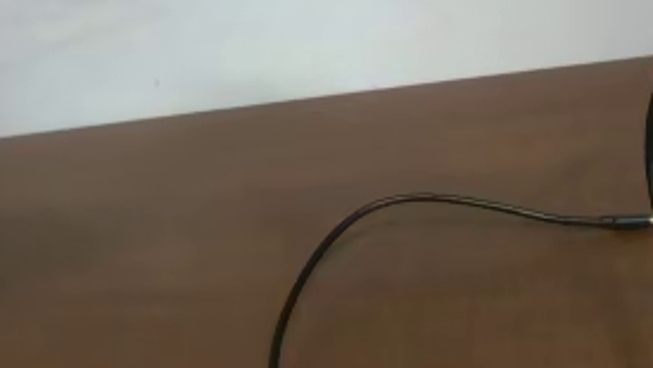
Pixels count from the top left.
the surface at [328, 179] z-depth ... 0.533 m
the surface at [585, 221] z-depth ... 0.415 m
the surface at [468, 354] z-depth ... 0.353 m
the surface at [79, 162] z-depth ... 0.664 m
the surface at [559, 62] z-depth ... 0.599 m
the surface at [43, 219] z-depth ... 0.584 m
